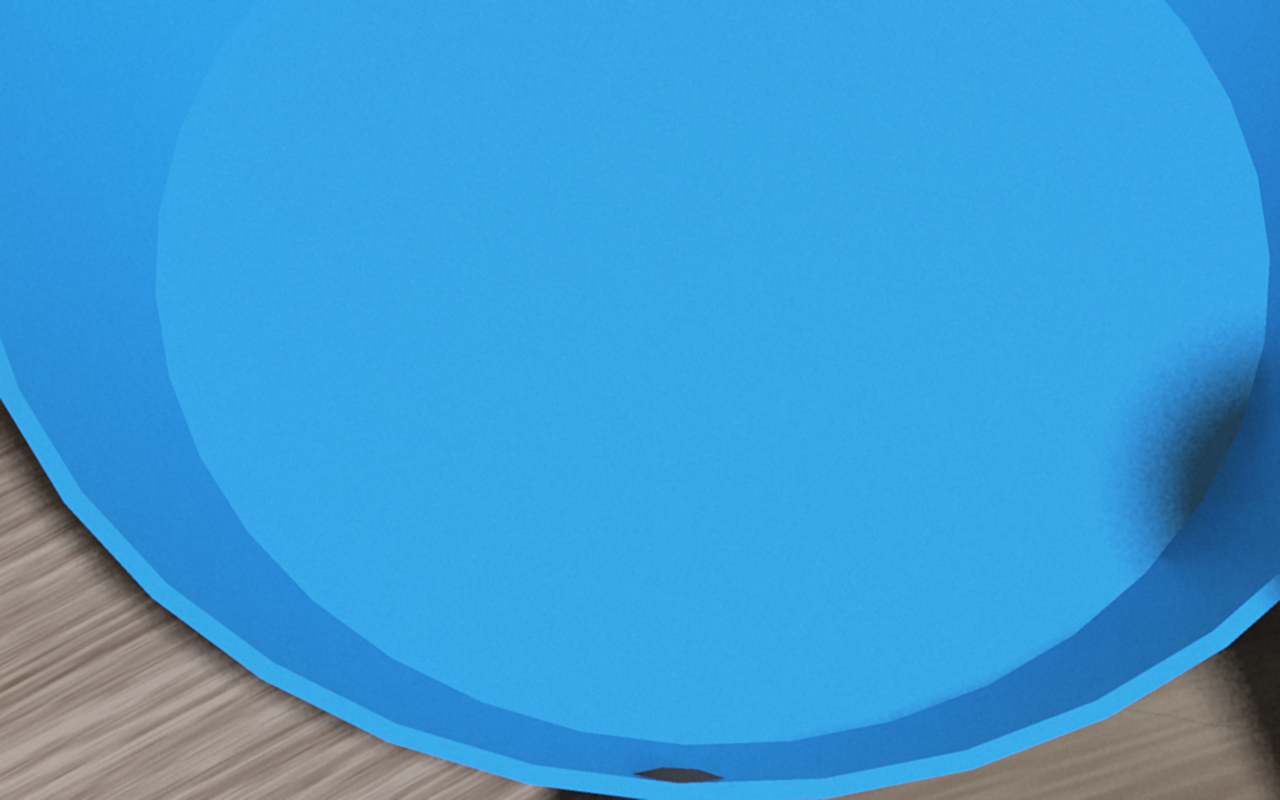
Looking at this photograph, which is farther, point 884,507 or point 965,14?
point 965,14

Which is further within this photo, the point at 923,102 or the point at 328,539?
the point at 923,102

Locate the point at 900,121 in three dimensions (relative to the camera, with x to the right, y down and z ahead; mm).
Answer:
(44, -48, 577)

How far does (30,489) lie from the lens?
549 millimetres

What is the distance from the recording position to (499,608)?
53.2 centimetres

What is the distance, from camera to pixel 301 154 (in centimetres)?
57.5

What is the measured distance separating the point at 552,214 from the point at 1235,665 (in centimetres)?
13.6

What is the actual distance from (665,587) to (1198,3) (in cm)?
14.4

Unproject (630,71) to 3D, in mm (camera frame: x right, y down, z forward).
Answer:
(-2, -57, 582)

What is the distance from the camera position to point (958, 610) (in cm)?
53.1

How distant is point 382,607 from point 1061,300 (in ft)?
0.406

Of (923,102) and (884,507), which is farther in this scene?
(923,102)

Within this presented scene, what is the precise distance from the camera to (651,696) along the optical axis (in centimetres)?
52.4

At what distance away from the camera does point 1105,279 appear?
56.1 centimetres

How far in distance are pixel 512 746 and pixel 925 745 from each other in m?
0.059

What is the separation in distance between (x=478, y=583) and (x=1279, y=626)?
12.7 cm

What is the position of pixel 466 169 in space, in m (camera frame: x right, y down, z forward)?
(-0.029, -0.039, 0.573)

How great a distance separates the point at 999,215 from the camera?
56.7 cm

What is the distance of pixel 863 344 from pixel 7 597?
144 millimetres

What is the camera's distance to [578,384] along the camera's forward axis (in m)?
0.552

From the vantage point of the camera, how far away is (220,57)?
0.585 m
